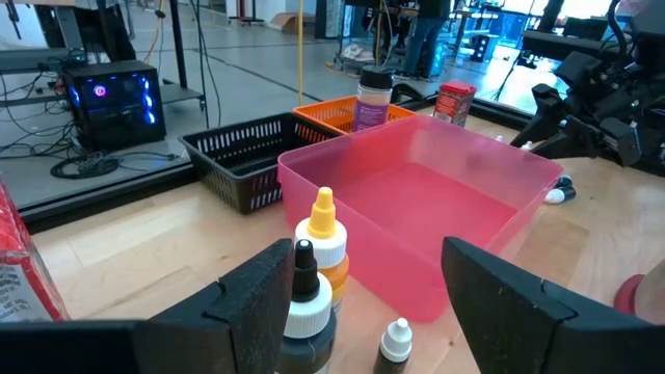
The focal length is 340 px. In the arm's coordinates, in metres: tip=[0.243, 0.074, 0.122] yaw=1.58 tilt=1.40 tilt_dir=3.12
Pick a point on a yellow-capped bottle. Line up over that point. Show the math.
Yellow-capped bottle: pixel (324, 233)
Going straight down, the gripper lands: below the picture
Gap right in the picture ≈ -0.011 m
Gap up in the picture ≈ 0.051 m
Picture right, in the arm's axes = (cos(yaw), sin(yaw)) = (cos(1.58), sin(1.58)) = (-0.009, 1.000)
Picture up, in the arm's axes = (-sin(yaw), cos(yaw)) = (-1.000, -0.009)
Move = gap right × picture right + gap up × picture up = -0.011 × (-0.009, 1.000) + 0.051 × (-1.000, -0.009) = (-0.051, -0.011) m
New position = tip + move = (0.243, 0.074) + (-0.051, -0.011) = (0.192, 0.063) m
Length of the move = √((-0.051)² + (-0.011)²) = 0.052 m
Lined up to begin with (within 0.02 m)? 0.052 ≥ 0.02, so no
